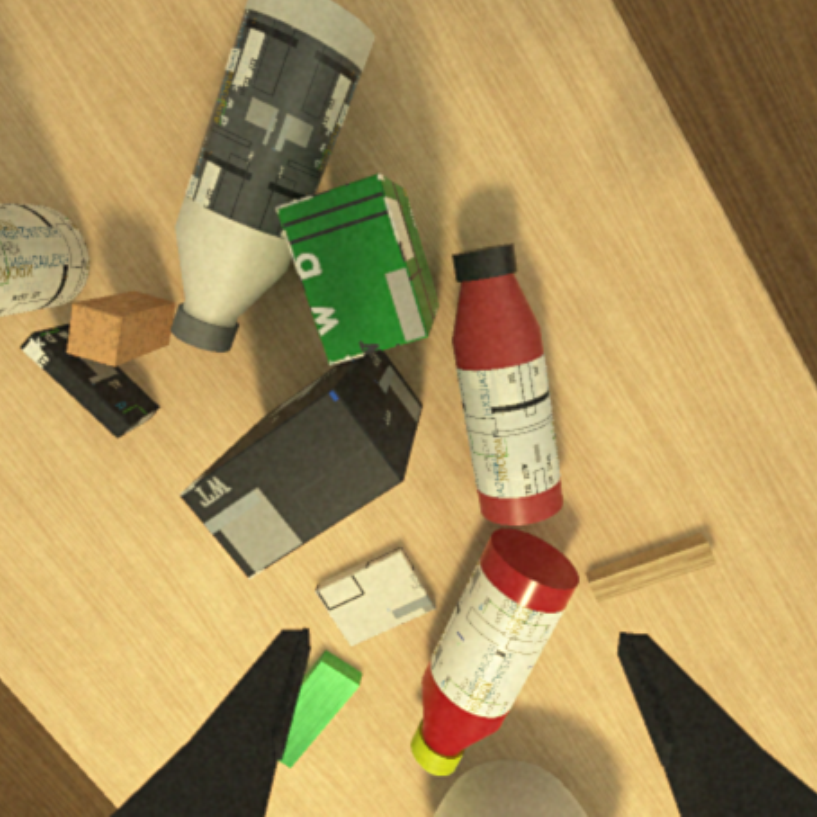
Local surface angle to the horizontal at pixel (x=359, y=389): 90°
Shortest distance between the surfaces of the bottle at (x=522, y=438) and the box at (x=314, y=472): 22 mm
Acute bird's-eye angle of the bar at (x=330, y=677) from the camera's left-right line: 55°
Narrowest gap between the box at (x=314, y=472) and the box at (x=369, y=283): 7 mm
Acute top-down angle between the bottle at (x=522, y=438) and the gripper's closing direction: 80°
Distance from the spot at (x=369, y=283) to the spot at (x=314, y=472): 75 mm
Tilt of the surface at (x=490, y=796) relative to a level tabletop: 79°
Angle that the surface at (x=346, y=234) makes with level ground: 0°
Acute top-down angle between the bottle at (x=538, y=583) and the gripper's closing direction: 68°
